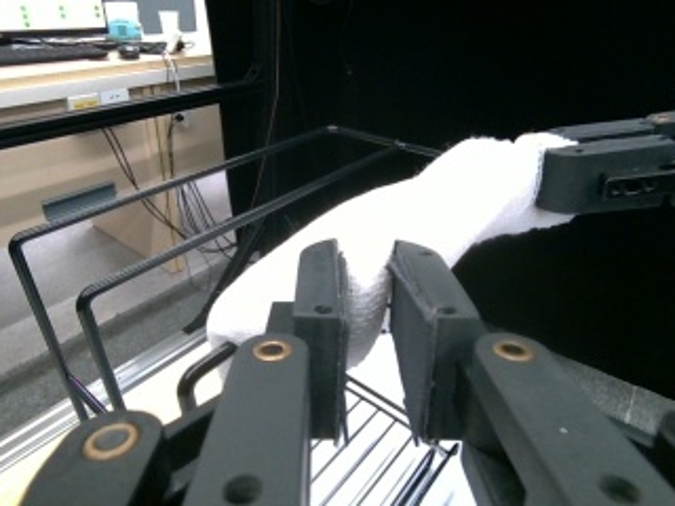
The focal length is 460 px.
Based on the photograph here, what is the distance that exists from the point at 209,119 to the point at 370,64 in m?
0.595

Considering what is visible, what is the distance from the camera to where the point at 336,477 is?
0.371m

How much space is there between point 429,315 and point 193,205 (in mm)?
1693

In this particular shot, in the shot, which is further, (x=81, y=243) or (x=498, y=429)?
(x=81, y=243)

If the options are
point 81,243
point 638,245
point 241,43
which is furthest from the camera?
point 81,243

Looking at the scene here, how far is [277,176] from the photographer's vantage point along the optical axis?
4.444 feet

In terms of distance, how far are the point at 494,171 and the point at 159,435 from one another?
13.6 centimetres

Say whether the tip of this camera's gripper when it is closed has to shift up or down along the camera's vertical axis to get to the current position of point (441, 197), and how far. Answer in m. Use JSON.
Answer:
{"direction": "up", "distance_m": 0.024}

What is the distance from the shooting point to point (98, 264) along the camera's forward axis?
5.533 feet

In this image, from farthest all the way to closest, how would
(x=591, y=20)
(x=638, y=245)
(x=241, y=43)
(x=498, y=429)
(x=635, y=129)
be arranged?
(x=241, y=43) → (x=638, y=245) → (x=591, y=20) → (x=635, y=129) → (x=498, y=429)

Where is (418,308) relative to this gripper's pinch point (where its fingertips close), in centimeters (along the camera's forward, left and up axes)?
(-3.2, -0.9, -0.2)

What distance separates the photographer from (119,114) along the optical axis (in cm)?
95.8

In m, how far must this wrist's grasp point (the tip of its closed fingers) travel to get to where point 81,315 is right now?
0.091

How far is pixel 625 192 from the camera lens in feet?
0.513

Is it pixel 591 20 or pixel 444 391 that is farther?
pixel 591 20

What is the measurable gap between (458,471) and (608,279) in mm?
968

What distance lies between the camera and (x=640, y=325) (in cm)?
117.2

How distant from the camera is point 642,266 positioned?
3.599 feet

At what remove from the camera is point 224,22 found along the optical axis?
1.137 meters

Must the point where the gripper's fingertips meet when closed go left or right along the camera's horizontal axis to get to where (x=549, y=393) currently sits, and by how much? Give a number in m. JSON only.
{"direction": "right", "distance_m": 0.023}

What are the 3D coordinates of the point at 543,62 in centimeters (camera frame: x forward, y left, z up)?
(99.3, -43.9, 40.9)

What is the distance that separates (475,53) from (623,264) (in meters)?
0.613

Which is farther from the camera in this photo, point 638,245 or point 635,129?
point 638,245

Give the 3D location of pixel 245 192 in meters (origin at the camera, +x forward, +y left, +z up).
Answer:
(1.422, 0.288, 0.188)

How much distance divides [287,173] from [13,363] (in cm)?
95.4

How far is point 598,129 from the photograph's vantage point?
6.78 inches

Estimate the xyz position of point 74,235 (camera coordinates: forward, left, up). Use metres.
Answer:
(1.848, 1.091, 0.075)
